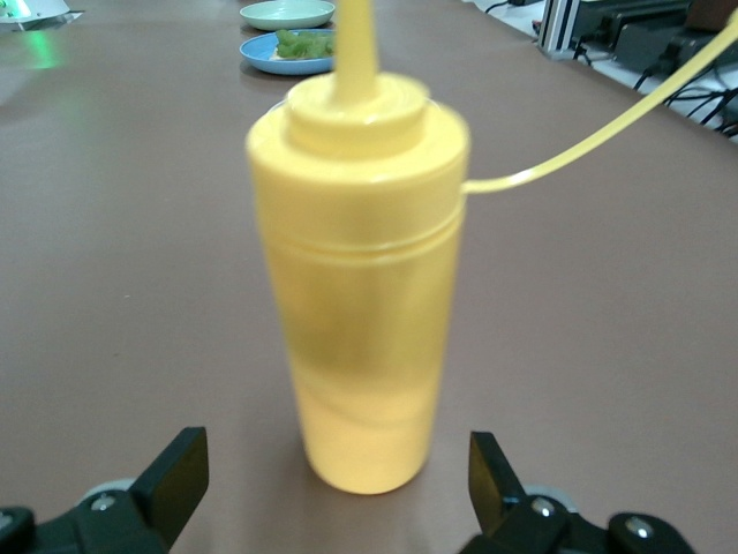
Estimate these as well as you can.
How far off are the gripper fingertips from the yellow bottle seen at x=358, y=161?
106 mm
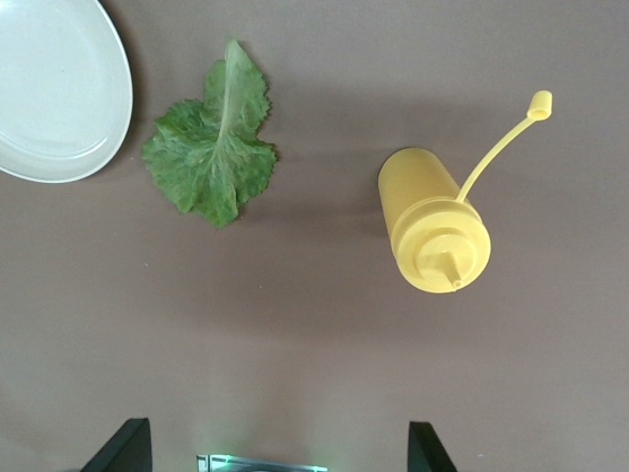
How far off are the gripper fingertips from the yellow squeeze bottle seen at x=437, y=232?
169 mm
